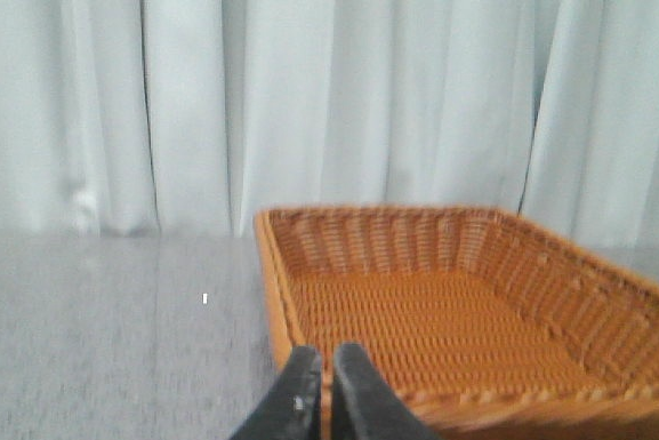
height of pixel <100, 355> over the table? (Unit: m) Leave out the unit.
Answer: 0.000
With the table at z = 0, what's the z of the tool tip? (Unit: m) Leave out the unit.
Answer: 0.113
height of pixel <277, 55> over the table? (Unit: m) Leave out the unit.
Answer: 0.204
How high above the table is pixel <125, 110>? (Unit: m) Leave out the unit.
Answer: 0.140
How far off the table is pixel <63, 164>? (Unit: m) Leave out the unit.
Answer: 0.078
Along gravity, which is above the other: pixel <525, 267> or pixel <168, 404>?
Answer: pixel <525, 267>
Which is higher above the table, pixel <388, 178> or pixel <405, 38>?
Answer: pixel <405, 38>
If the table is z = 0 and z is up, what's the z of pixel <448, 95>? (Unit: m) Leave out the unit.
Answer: 0.172
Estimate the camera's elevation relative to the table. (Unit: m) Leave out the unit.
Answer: 0.178
